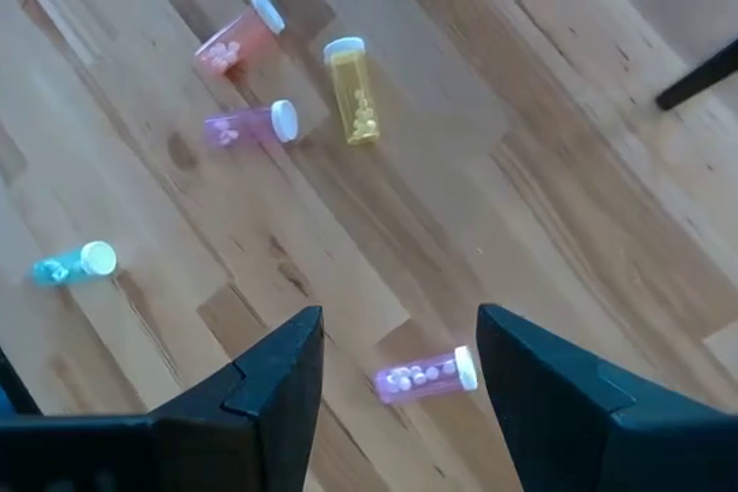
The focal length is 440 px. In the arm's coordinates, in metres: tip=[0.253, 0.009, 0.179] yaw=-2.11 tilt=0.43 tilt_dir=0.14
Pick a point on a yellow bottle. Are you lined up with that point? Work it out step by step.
Yellow bottle: pixel (346, 49)
Where the gripper would land: (463, 266)
Offset right in the image ≈ -0.074 m
Offset up in the image ≈ 0.143 m
Image right, in the arm's axes = (cos(yaw), sin(yaw)) = (cos(-2.11), sin(-2.11)) = (-0.513, -0.858)
Image up, in the arm's axes = (-sin(yaw), cos(yaw)) = (0.858, -0.513)
Move = offset right * image right + offset up * image up = -0.074 * (-0.513, -0.858) + 0.143 * (0.858, -0.513) = (0.161, -0.010) m
New position = tip + move = (0.253, 0.009) + (0.161, -0.010) = (0.414, -0.001) m
Distance to move = sqrt(0.161^2 + (-0.010)^2) = 0.161 m
Lined up (within 0.02 m)? 0.161 >= 0.02, so no
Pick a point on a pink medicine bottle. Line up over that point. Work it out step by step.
Pink medicine bottle: pixel (261, 125)
Where the gripper would land: (463, 266)
Offset right in the image ≈ -0.141 m
Offset up in the image ≈ 0.100 m
Image right, in the arm's axes = (cos(yaw), sin(yaw)) = (cos(-2.11), sin(-2.11)) = (-0.513, -0.858)
Image up, in the arm's axes = (-sin(yaw), cos(yaw)) = (0.858, -0.513)
Move = offset right * image right + offset up * image up = -0.141 * (-0.513, -0.858) + 0.100 * (0.858, -0.513) = (0.158, 0.070) m
New position = tip + move = (0.253, 0.009) + (0.158, 0.070) = (0.411, 0.079) m
Distance to move = sqrt(0.158^2 + 0.070^2) = 0.173 m
Lined up already (within 0.02 m)? 0.173 >= 0.02, so no
